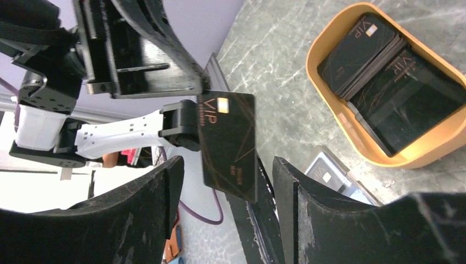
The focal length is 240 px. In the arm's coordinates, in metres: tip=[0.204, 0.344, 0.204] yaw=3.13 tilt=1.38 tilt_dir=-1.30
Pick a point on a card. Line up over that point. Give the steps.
Card: at (225, 107)
Spot straight below the gripper: (387, 184)
Offset right in the image ≈ -0.010 m
Offset up in the image ≈ 0.042 m
Image right, in the arm's axes = (cos(yaw), sin(yaw)) = (cos(3.13), sin(3.13)) = (-1.000, 0.012)
Image up, in the arm's axes = (-sin(yaw), cos(yaw)) = (-0.012, -1.000)
Move = offset right × image right + offset up × image up = -0.010 × (-1.000, 0.012) + 0.042 × (-0.012, -1.000) = (0.009, -0.042) m
New position = tip + move = (0.204, 0.344) + (0.009, -0.042) = (0.213, 0.302) m
Distance to move = √(0.009² + (-0.042)²) = 0.043 m
Lined up before moving (within 0.02 m)? 0.043 ≥ 0.02, so no
